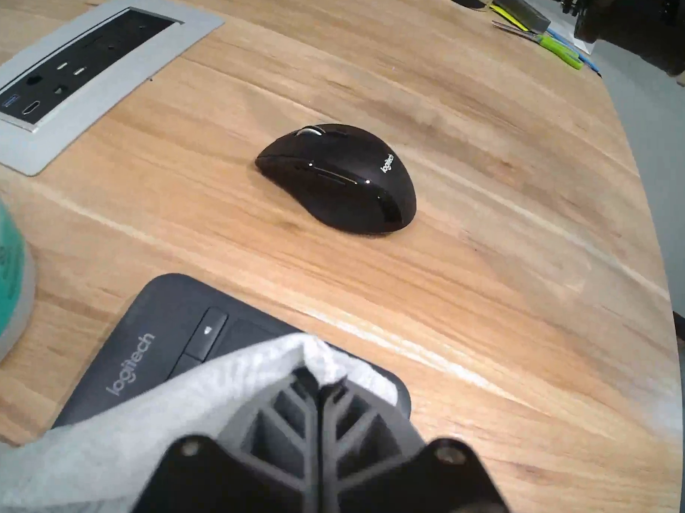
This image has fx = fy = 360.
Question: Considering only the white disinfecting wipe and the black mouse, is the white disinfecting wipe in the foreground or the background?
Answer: the foreground

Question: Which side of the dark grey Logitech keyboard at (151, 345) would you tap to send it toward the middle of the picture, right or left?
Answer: left

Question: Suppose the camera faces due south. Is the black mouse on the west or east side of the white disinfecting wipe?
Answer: west

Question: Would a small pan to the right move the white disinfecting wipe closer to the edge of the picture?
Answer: yes

